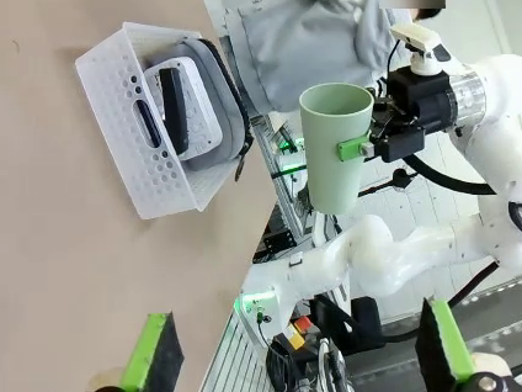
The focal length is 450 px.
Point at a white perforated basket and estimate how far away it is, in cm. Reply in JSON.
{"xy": [161, 187], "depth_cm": 46.0}
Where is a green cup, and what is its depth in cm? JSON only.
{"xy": [336, 194], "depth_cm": 57.6}
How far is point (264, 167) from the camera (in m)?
1.135
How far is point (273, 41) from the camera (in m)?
1.145
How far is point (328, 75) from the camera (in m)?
1.177
